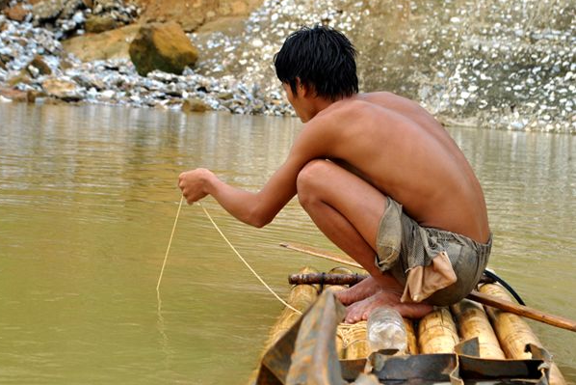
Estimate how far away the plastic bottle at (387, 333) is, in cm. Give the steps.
Edges: (386, 307), (386, 350)
Actual size ≈ 14.0 cm
Size in pixels = 350 - 307 = 43 px
Focal length ≈ 890 px
Depth = focal length * actual size / size in pixels = 890 * 14.0 / 43 = 289.8 cm
